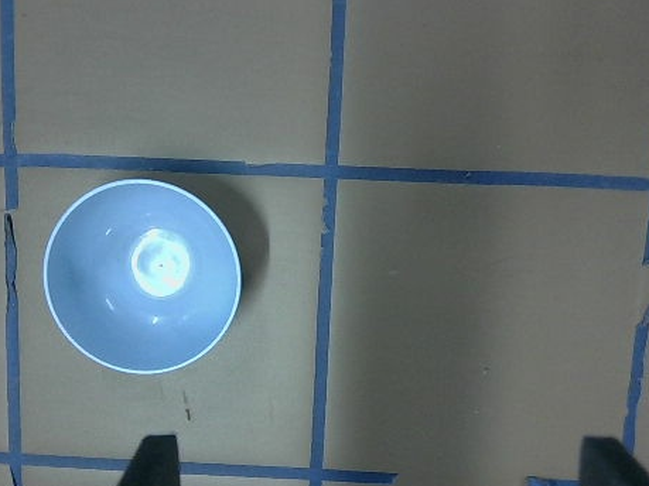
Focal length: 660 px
[request] What is the distance between the camera and the blue bowl at (x=143, y=274)?
1) 466 cm 2) 50 cm 3) 105 cm 4) 221 cm
[reply] 2) 50 cm
[request] Can you measure the surface at (x=263, y=239) to the surface at (x=116, y=283)?
1) 46 cm 2) 12 cm 3) 23 cm
[reply] 2) 12 cm
[request] Camera distance of the surface at (x=406, y=204)?
1) 129 cm 2) 80 cm 3) 49 cm
[reply] 3) 49 cm
